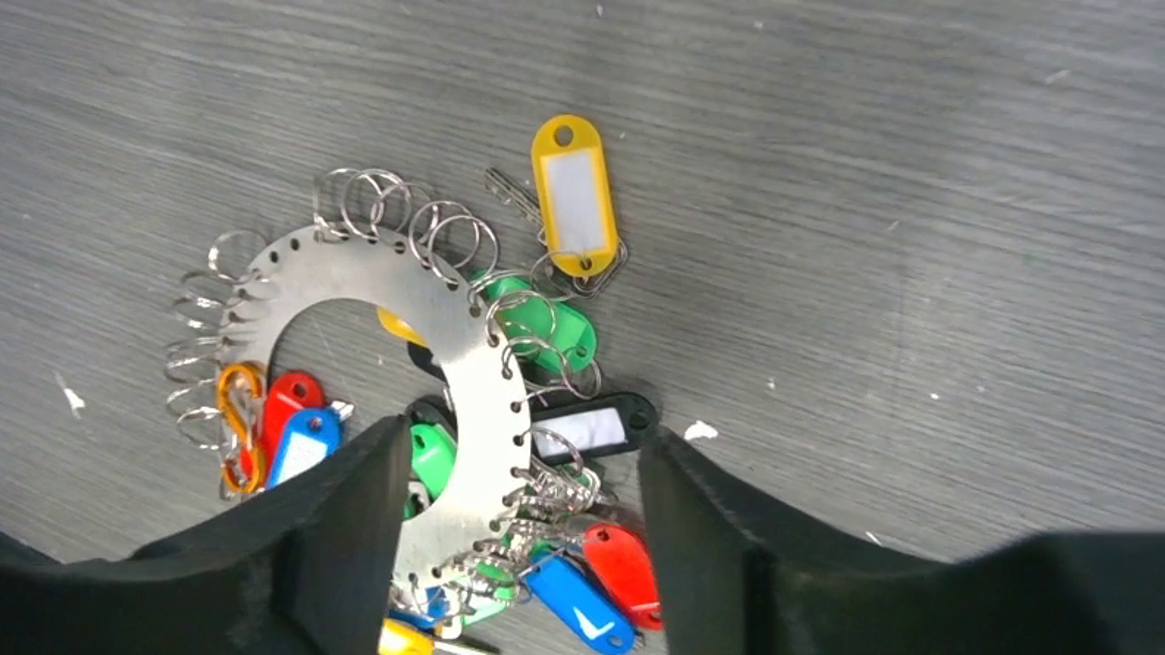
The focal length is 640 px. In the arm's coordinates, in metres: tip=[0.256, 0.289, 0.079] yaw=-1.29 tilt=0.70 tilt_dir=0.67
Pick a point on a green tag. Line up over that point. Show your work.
Green tag: at (431, 439)
Spot straight below the gripper: (584, 372)
Gap right in the image ~ -0.055 m
Gap up in the image ~ -0.029 m
Image right, in the arm's axes = (cos(yaw), sin(yaw)) = (cos(-1.29), sin(-1.29)) = (0.277, -0.961)
Image up, in the arm's axes = (-sin(yaw), cos(yaw)) = (0.961, 0.277)
Move = gap right * image right + gap up * image up = -0.055 * (0.277, -0.961) + (-0.029) * (0.961, 0.277) = (-0.043, 0.045) m
New position = tip + move = (0.256, 0.289) + (-0.043, 0.045) = (0.213, 0.334) m
Distance to move = sqrt((-0.043)**2 + 0.045**2) = 0.062 m
Lined up before moving (within 0.02 m)? 0.062 >= 0.02, so no
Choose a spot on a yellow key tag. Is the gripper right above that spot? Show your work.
Yellow key tag: at (570, 165)
Spot straight below the gripper: (584, 372)
Gap right in the image ~ -0.004 m
Gap up in the image ~ 0.065 m
Image right, in the arm's axes = (cos(yaw), sin(yaw)) = (cos(-1.29), sin(-1.29)) = (0.277, -0.961)
Image up, in the arm's axes = (-sin(yaw), cos(yaw)) = (0.961, 0.277)
Move = gap right * image right + gap up * image up = -0.004 * (0.277, -0.961) + 0.065 * (0.961, 0.277) = (0.061, 0.022) m
New position = tip + move = (0.256, 0.289) + (0.061, 0.022) = (0.317, 0.311) m
Distance to move = sqrt(0.061**2 + 0.022**2) = 0.065 m
Lined up (within 0.02 m)? 0.065 >= 0.02, so no
